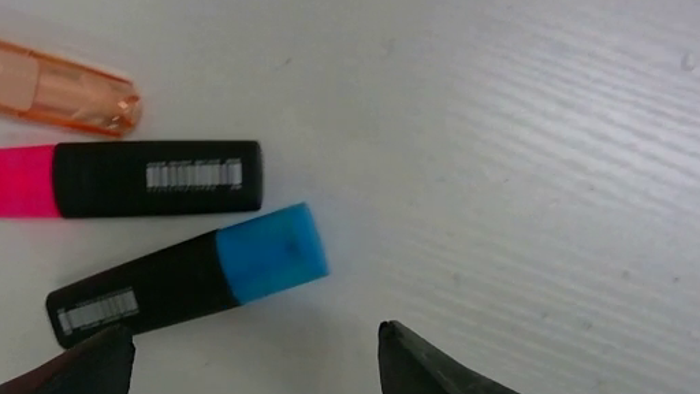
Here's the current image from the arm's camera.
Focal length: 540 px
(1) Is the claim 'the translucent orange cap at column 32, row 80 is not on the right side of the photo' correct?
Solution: Yes
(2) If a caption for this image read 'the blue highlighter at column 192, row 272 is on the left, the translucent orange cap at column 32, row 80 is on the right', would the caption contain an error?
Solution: Yes
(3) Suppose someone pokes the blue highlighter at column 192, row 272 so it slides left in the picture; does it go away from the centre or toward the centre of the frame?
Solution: Away from the centre
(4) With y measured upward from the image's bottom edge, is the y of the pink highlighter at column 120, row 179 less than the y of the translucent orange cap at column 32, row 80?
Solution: Yes
